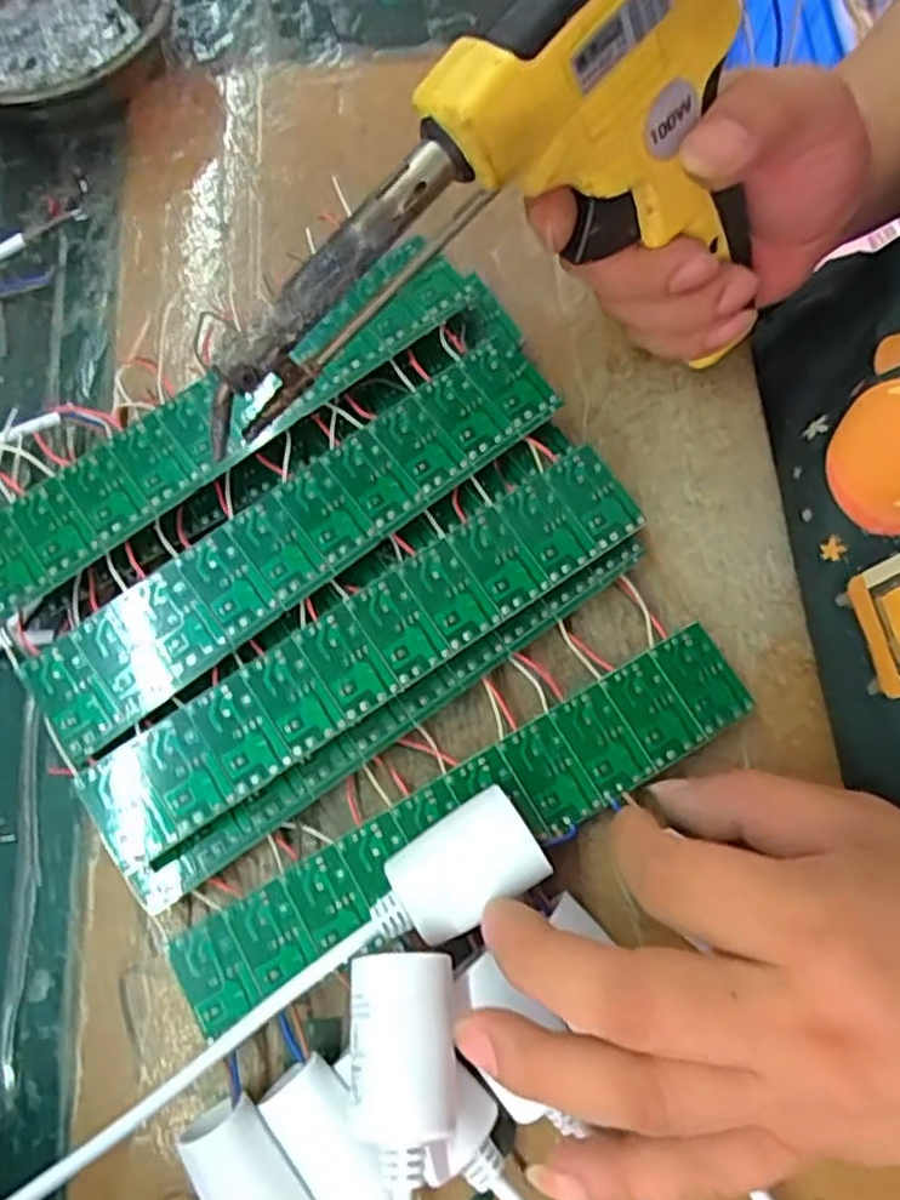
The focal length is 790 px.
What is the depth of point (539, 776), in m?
0.26
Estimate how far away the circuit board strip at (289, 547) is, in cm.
27.1
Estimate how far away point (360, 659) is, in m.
0.26
